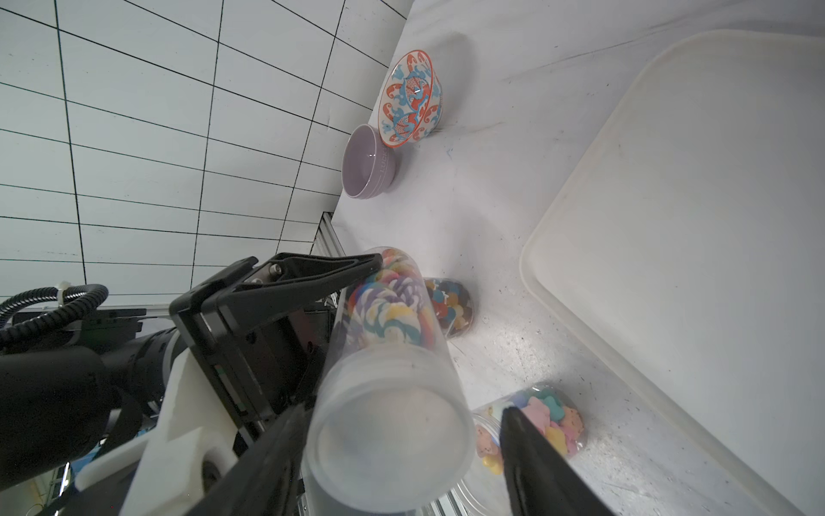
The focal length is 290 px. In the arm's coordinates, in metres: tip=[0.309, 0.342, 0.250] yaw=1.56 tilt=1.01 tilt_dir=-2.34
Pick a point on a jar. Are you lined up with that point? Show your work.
Jar: at (545, 405)
Going straight down, the gripper lands at: (607, 355)
Error right in the picture ≈ -0.041 m
Error up in the picture ≈ -0.041 m
Picture right, in the arm's axes = (cos(yaw), sin(yaw)) = (cos(1.56), sin(1.56)) = (0.011, 1.000)
Picture up, in the arm's axes = (-sin(yaw), cos(yaw)) = (-1.000, 0.011)
Move = error right × picture right + error up × picture up = -0.041 × (0.011, 1.000) + (-0.041) × (-1.000, 0.011) = (0.041, -0.041) m
Target = tip + move = (0.309, 0.342) + (0.041, -0.041) = (0.350, 0.301) m
Distance to move = √(0.041² + (-0.041)²) = 0.058 m
Lined up (within 0.02 m)? 0.058 ≥ 0.02, so no
